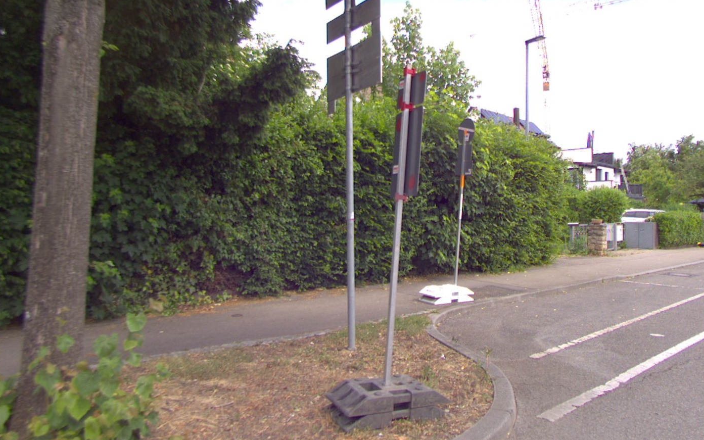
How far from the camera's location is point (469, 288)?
817cm

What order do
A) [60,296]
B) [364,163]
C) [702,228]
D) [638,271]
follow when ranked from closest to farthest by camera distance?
[60,296], [364,163], [638,271], [702,228]

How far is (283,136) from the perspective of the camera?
26.8 ft

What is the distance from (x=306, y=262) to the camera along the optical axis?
8.81 meters

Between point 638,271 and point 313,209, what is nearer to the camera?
point 313,209

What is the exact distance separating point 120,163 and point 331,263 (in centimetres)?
391

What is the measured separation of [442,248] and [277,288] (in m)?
3.69

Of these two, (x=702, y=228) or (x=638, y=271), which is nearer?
(x=638, y=271)

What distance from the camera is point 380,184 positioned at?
9342 millimetres

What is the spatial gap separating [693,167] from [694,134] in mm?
38795

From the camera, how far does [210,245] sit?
7763 mm

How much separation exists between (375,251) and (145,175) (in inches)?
175

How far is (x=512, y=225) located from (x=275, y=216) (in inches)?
246

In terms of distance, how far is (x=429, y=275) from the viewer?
1075 cm

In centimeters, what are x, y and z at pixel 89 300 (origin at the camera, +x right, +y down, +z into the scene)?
(-333, 98, 660)

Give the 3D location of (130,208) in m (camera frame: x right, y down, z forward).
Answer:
(-2.86, -0.15, 6.67)

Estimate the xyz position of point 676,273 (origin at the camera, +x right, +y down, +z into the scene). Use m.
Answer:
(8.34, 1.32, 12.49)

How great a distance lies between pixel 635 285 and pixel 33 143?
11021mm

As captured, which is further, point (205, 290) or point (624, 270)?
point (624, 270)

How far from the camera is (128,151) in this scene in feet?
21.4

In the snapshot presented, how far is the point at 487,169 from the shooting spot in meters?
11.1

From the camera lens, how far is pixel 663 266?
44.9 ft

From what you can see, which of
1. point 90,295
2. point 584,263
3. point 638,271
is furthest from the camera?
point 584,263
